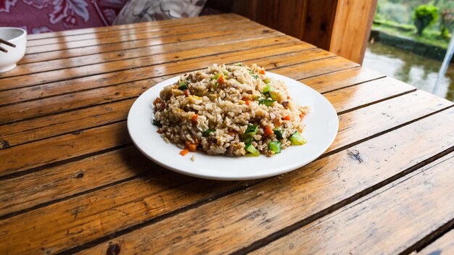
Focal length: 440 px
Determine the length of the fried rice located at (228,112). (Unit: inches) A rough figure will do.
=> 8 inches
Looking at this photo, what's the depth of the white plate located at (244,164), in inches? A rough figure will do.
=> 20 inches
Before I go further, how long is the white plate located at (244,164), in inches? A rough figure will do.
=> 10 inches
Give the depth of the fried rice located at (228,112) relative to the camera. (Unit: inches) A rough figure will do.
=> 22 inches
